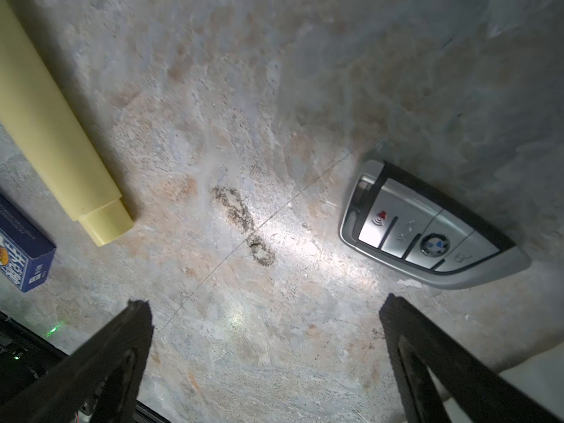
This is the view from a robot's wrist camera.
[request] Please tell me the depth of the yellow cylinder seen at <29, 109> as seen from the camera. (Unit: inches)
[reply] 4.8 in
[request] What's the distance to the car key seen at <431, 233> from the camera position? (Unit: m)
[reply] 0.109 m
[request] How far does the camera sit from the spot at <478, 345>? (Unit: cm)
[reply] 13.2 cm
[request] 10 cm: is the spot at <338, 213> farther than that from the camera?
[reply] Yep
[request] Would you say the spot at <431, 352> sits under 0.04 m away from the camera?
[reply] Nope
